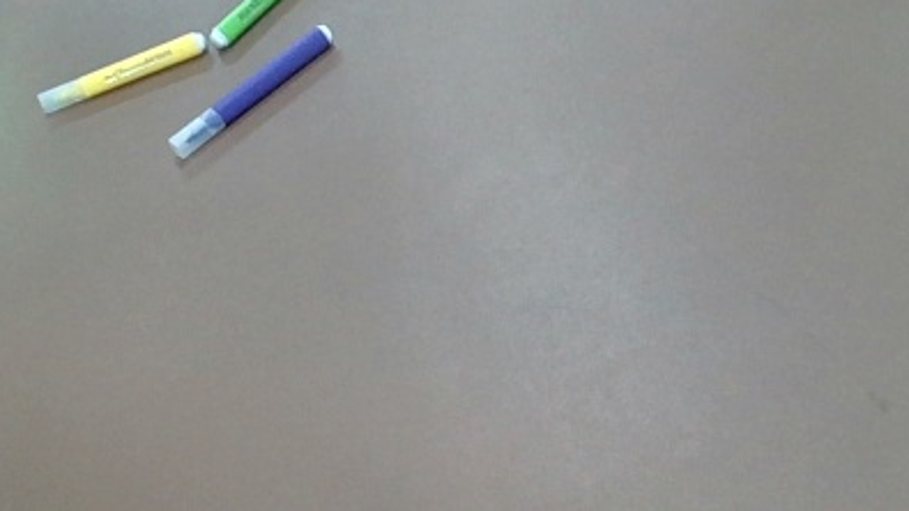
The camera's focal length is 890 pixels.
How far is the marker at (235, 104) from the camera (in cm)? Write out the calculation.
Real size ≈ 13.0 cm
Edge pixels: (176, 149), (330, 32)
Size in the image = √((330 − 176)² + (149 − 32)²) = 193 px
Distance from the camera = focal length × real size ÷ size in the image = 890 × 13.0 ÷ 193 = 59.9 cm
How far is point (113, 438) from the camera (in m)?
0.435
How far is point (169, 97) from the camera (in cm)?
62.4
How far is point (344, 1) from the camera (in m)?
0.637
